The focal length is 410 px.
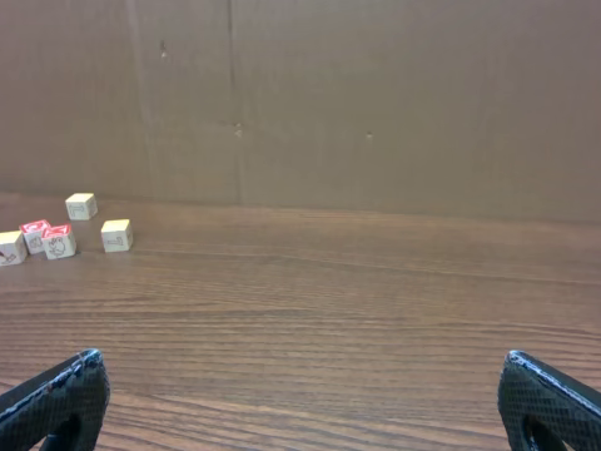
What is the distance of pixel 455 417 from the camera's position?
0.295 metres

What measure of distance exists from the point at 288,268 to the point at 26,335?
26.5 centimetres

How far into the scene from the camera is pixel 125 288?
439 mm

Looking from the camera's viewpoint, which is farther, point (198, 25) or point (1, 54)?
point (1, 54)

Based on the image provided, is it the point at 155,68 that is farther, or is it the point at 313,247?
the point at 155,68

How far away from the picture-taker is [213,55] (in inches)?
21.97

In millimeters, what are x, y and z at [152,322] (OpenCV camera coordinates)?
(-142, 93, 388)

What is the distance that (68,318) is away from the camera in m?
0.393

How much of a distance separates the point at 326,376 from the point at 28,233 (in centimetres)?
40.0

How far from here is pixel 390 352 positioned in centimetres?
35.4

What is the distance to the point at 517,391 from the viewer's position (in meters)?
0.087

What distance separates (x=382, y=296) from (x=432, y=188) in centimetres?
24.0

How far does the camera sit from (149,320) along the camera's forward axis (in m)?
0.392

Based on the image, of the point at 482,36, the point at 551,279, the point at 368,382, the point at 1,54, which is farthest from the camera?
the point at 1,54

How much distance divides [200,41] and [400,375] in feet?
1.593

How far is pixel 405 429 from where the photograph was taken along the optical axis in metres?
0.287

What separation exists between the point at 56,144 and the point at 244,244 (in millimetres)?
379

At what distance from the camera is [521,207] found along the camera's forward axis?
59.5cm

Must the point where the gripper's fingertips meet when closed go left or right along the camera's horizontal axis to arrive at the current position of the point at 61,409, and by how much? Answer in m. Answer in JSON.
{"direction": "left", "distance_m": 0.046}

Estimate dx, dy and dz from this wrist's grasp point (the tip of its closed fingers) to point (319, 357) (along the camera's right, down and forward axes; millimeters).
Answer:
(17, 79, 253)

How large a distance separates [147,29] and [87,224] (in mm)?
286

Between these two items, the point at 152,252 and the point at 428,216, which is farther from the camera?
the point at 428,216

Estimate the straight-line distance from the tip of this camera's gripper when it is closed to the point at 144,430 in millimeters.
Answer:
245

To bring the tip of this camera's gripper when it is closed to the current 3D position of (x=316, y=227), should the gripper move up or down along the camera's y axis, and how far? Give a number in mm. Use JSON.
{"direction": "up", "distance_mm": 32}

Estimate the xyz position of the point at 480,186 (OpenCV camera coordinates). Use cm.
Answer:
(26.1, -5.7, 58.9)

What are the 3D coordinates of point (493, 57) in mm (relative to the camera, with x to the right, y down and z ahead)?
(248, -216, 516)

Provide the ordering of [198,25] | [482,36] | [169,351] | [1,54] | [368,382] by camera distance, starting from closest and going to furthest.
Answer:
[368,382] < [169,351] < [482,36] < [198,25] < [1,54]
